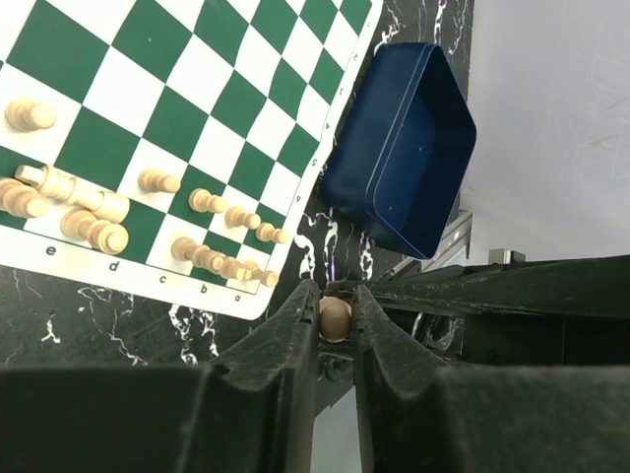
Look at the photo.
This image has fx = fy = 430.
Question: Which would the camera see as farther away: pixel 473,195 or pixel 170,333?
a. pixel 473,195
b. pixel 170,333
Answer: a.

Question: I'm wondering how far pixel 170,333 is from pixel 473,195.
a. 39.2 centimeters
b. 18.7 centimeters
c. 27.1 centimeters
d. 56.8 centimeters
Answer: d.

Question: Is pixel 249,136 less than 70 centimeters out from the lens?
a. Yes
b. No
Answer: a.

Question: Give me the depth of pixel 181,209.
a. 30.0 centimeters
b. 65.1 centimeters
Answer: a.

